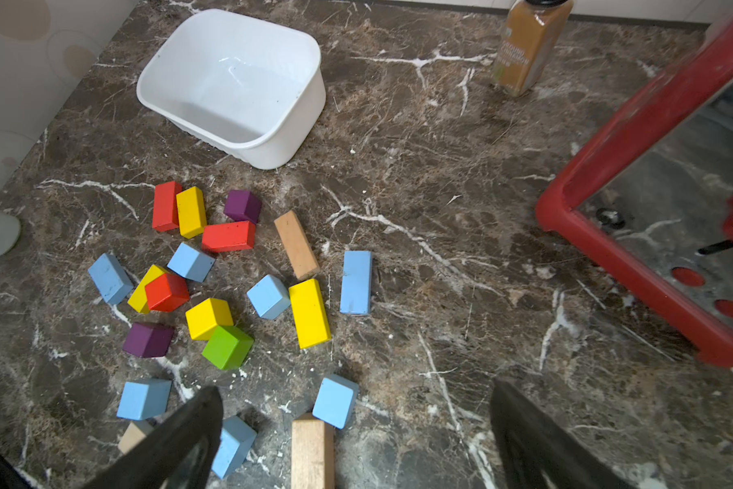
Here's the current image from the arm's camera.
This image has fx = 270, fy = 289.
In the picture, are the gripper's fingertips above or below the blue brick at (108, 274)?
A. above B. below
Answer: B
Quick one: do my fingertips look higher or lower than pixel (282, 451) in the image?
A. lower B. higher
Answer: B
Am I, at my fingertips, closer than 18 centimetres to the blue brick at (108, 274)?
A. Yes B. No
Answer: B
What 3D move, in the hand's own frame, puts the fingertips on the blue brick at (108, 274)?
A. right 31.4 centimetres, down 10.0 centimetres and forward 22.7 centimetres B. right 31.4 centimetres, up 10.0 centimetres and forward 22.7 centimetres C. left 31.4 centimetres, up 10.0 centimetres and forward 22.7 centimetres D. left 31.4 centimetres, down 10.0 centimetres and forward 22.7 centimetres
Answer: D
